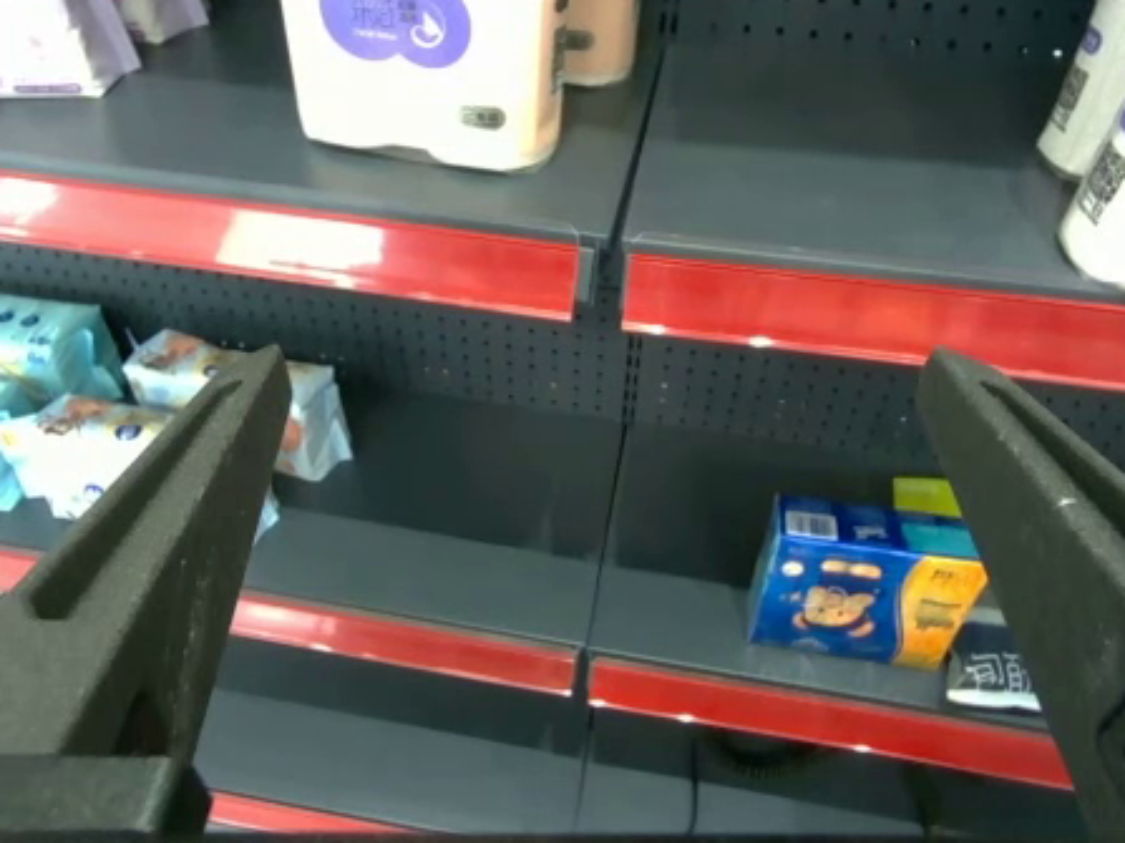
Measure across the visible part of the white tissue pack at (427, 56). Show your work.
Actual span ≈ 14.8 cm
Opposite edges: (290, 56), (562, 56)
Apparent span = 562 - 290 = 272 px
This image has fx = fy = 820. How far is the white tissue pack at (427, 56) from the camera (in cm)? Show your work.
Distance from the camera = focal length · actual span / apparent span = 820 · 14.8 / 272 = 44.6 cm
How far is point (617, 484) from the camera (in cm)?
79.9
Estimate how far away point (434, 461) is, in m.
0.815
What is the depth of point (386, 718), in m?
0.979
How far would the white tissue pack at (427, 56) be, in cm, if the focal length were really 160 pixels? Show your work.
Distance from the camera = focal length · actual span / apparent span = 160 · 14.8 / 272 = 8.7 cm
